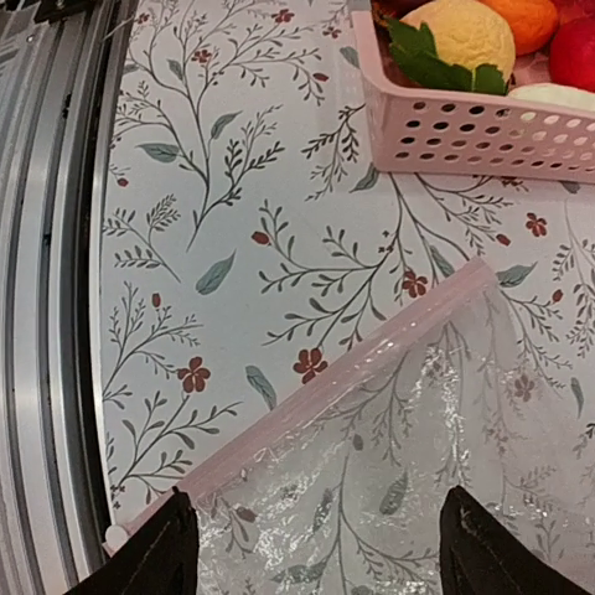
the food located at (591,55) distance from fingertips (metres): 0.31
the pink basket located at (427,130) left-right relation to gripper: right
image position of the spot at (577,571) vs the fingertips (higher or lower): lower
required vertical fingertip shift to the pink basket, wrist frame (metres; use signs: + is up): +0.08
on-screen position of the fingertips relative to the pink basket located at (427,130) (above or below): below
